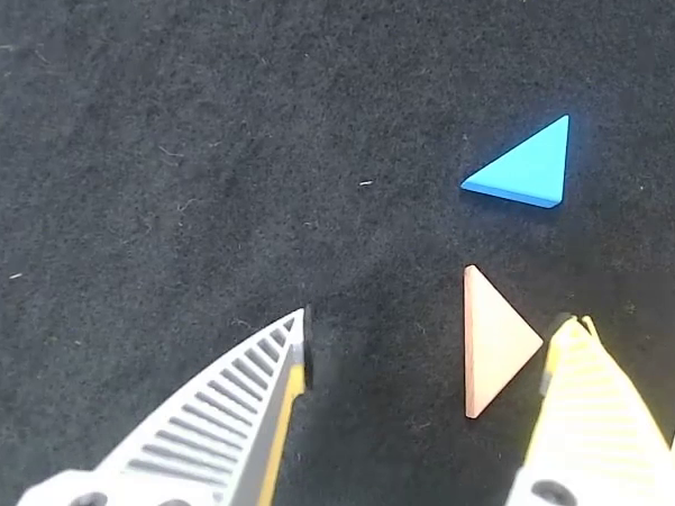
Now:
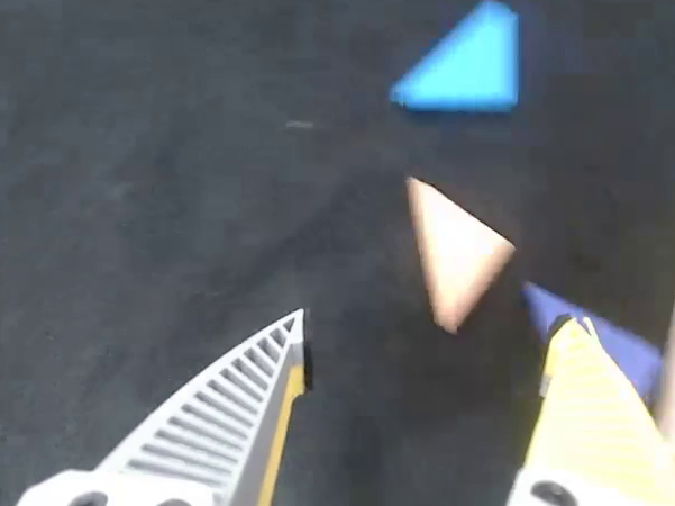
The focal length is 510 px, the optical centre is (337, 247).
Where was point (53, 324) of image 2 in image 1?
[84, 328]
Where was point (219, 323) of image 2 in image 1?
hidden
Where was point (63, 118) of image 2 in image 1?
[143, 128]
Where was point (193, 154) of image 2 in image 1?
[261, 191]
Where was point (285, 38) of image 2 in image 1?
[369, 104]
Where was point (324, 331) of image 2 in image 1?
[352, 390]
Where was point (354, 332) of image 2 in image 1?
[381, 398]
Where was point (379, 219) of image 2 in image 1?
[425, 292]
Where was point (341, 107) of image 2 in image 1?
[409, 178]
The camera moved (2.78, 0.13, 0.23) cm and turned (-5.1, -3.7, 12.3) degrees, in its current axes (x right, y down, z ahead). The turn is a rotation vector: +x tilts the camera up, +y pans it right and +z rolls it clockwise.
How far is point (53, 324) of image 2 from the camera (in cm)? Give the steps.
Match in image 1: (84, 328)
Lens distortion: small
Without the rotation = (84, 328) rotated by (5.1, 3.7, -12.3) degrees = (144, 327)
Shift in x = 144 - 53 = 91 px
Pixels from centre = 144 - 337 = -193 px
Depth = (focal length · move right - pixels from centre · move ahead) / shift = (510 · 2.78 - (-193) · 0.23) / 91 = (1417.8 - (-44.39)) / 91 = 1462.19 / 91 = 16.1 cm
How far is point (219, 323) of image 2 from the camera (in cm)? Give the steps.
Match in image 1: hidden, so can't triangulate
Depth by eye ≈ 16.2 cm
